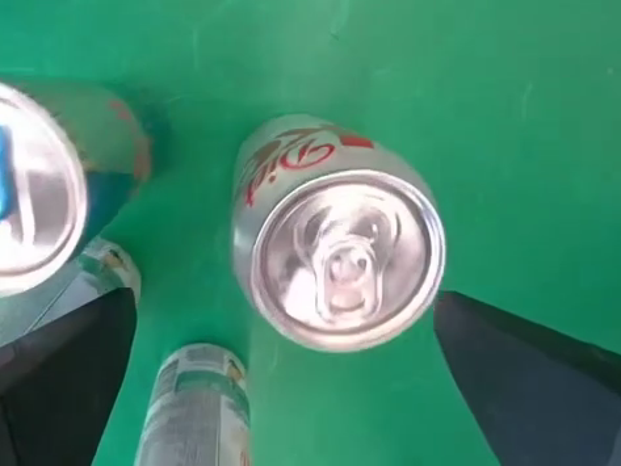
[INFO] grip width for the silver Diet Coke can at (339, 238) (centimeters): 7
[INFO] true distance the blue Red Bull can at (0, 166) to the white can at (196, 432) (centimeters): 15
